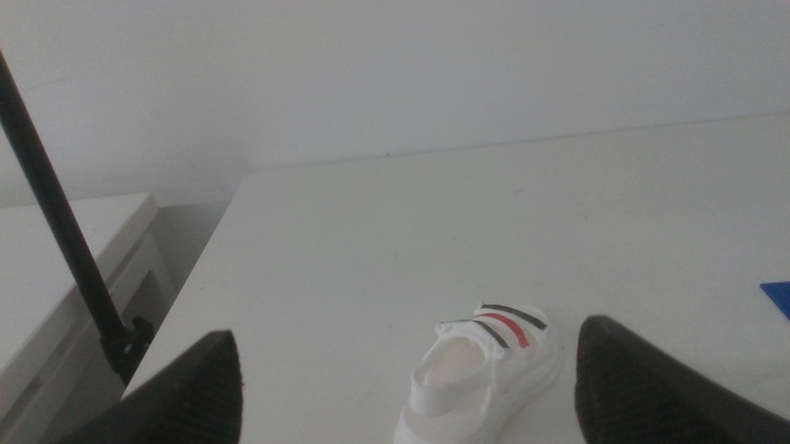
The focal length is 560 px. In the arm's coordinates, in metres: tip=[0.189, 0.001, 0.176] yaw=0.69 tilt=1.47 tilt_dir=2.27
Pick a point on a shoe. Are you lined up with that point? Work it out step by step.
Shoe: at (482, 363)
Going straight down, the gripper lands: below the image
Offset right in the image: about 0.026 m
Offset up in the image: about 0.130 m
Image right, in the arm's axes = (cos(yaw), sin(yaw)) = (cos(0.69), sin(0.69)) = (0.771, 0.637)
Image up, in the arm's axes = (-sin(yaw), cos(yaw)) = (-0.637, 0.771)
Move = offset right * image right + offset up * image up = 0.026 * (0.771, 0.637) + 0.130 * (-0.637, 0.771) = (-0.063, 0.117) m
Goal = tip + move = (0.189, 0.001) + (-0.063, 0.117) = (0.126, 0.118) m
Length of the move = sqrt((-0.063)^2 + 0.117^2) = 0.133 m
Lined up (within 0.02 m)? 0.133 >= 0.02, so no
